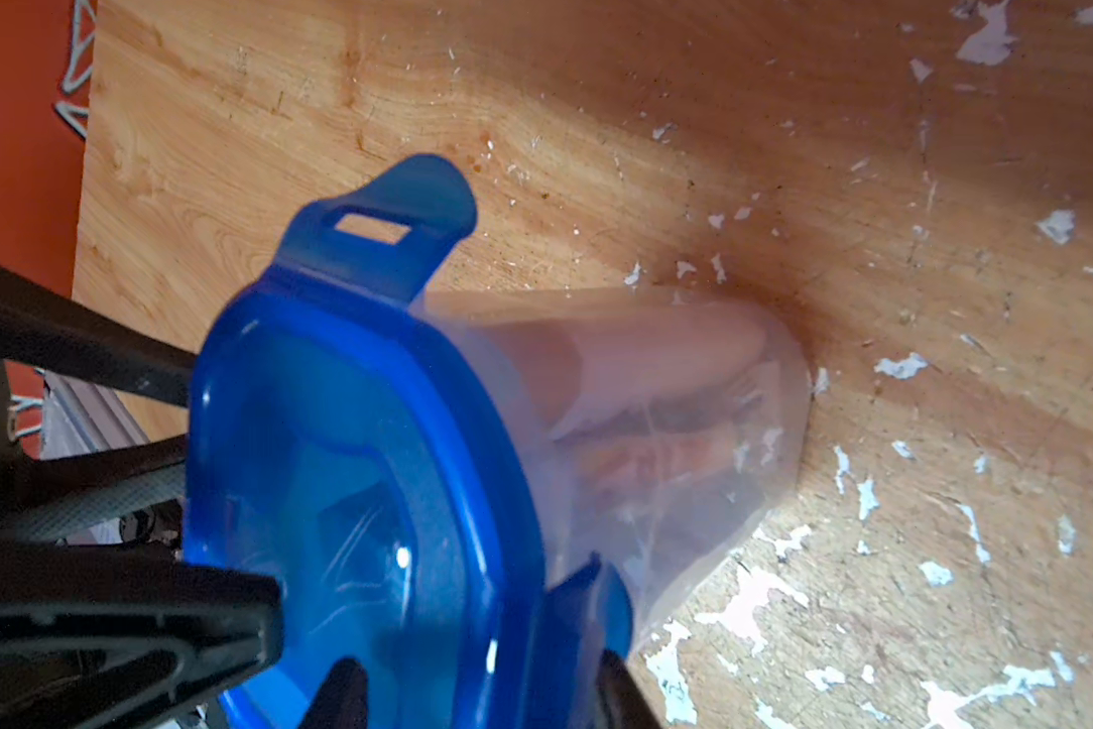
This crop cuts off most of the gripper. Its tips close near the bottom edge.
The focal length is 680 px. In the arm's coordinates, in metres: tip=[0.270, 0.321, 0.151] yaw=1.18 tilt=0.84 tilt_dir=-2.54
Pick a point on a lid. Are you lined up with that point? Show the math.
Lid: pixel (442, 578)
Spot straight below the gripper: (482, 691)
Gap right in the image: about -0.001 m
Gap up in the image: about 0.017 m
Image right, in the arm's axes = (cos(yaw), sin(yaw)) = (cos(1.18), sin(1.18)) = (0.381, 0.925)
Image up, in the arm's axes = (-sin(yaw), cos(yaw)) = (-0.925, 0.381)
Move = gap right * image right + gap up * image up = -0.001 * (0.381, 0.925) + 0.017 * (-0.925, 0.381) = (-0.016, 0.006) m
Goal = tip + move = (0.270, 0.321) + (-0.016, 0.006) = (0.254, 0.327) m
Distance to move = sqrt((-0.016)^2 + 0.006^2) = 0.017 m
Lined up (within 0.02 m)? 0.017 < 0.02, so yes
